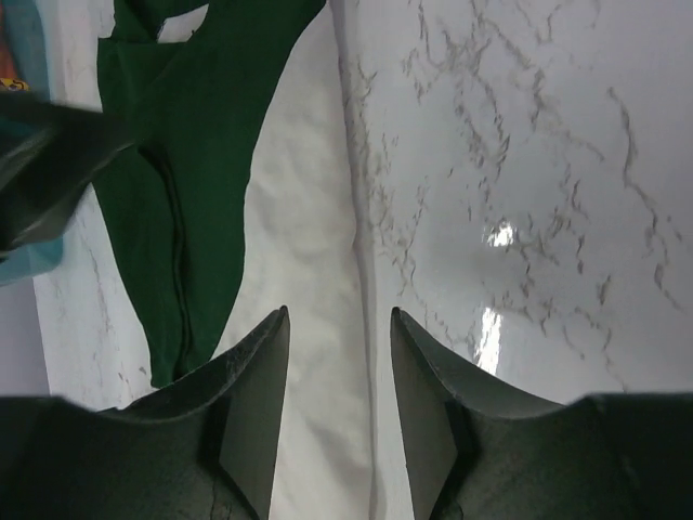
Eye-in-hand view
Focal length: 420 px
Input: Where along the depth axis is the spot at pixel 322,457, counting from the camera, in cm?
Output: 24 cm.
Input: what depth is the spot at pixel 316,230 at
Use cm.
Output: 20 cm.
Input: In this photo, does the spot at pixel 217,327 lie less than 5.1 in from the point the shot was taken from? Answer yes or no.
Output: No.
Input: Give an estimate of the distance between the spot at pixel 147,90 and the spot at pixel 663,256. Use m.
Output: 0.30 m.
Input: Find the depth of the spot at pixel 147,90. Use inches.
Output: 11 in.
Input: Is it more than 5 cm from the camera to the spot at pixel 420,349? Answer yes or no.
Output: Yes.
